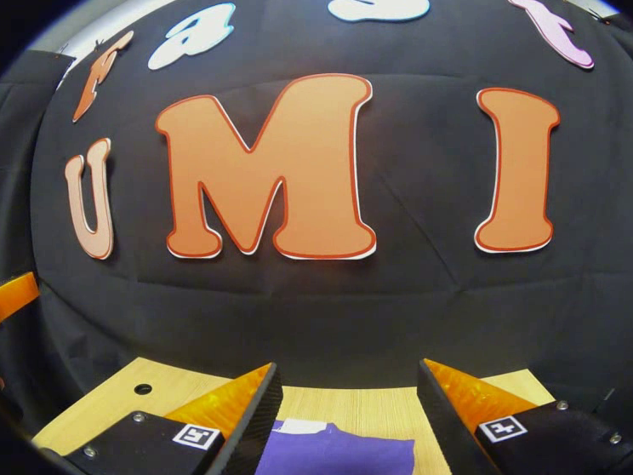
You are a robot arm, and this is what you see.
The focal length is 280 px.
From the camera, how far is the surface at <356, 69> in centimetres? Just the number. 31.9
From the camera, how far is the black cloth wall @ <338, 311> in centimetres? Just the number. 44.4
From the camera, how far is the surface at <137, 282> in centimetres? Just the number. 51.3
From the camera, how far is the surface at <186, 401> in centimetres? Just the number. 49.1
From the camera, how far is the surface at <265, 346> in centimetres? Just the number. 51.2
